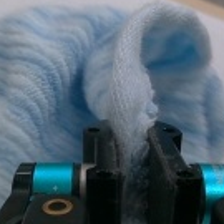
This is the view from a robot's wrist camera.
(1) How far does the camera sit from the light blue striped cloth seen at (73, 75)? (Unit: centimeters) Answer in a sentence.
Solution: The light blue striped cloth seen at (73, 75) is at a depth of 16.9 centimeters.
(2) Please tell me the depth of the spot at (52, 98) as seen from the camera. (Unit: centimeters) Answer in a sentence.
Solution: The picture puts the spot at (52, 98) at a depth of 16.3 centimeters.
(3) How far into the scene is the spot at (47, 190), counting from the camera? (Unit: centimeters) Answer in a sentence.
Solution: The z-distance from the camera to the spot at (47, 190) is 8.4 centimeters.
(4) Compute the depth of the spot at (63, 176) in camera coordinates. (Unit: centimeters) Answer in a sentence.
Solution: The picture puts the spot at (63, 176) at a depth of 8.4 centimeters.
